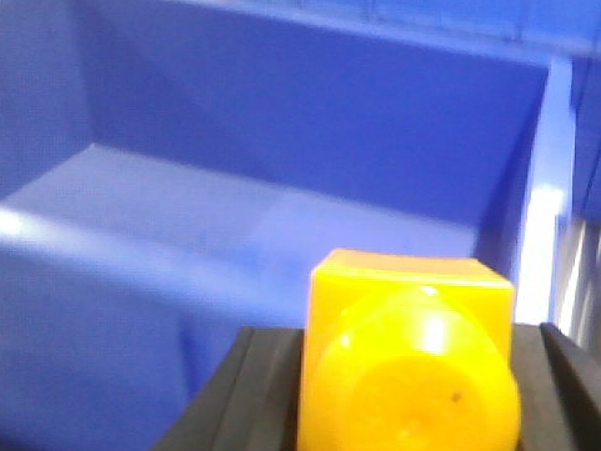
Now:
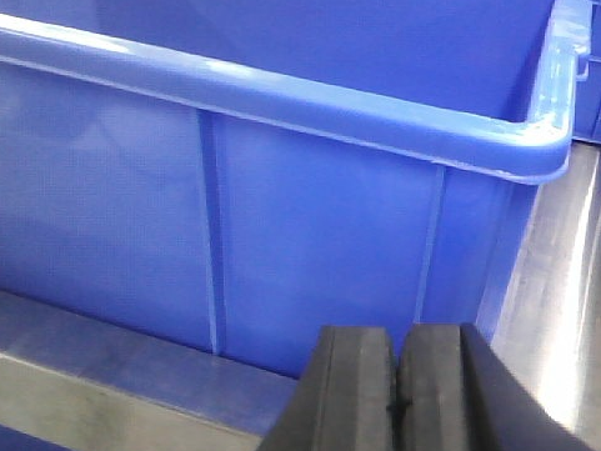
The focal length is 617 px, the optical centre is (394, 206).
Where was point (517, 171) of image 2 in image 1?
hidden
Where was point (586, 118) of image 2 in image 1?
[577, 191]
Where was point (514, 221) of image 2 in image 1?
hidden
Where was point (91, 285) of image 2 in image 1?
[79, 432]
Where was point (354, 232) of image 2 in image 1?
hidden
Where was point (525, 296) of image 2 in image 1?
hidden
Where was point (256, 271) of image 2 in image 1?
hidden
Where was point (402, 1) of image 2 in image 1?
[391, 91]
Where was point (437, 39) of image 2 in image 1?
[426, 126]
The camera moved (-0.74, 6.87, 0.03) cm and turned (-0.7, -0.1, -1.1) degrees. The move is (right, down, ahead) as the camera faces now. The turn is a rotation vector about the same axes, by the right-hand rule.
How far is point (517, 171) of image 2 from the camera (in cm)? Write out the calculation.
Match in image 1: hidden, so can't triangulate
Depth by eye ≈ 21.1 cm
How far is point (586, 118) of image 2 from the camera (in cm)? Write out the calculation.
Match in image 1: (577, 191)
Lens distortion: small
Corrected for the turn = (577, 191) rotated by (0.7, 0.1, 1.1) degrees = (579, 187)
Shift in y = 187 − 118 = 69 px
Pixels from centre = 187 − 206 = -19 px
Depth = (focal length × move down − pixels from centre × move ahead) / shift = (617 × 6.87 − (-19) × 0.03) / 69 = (4238.79 − (-0.57)) / 69 = 4239.36 / 69 = 61.4 cm
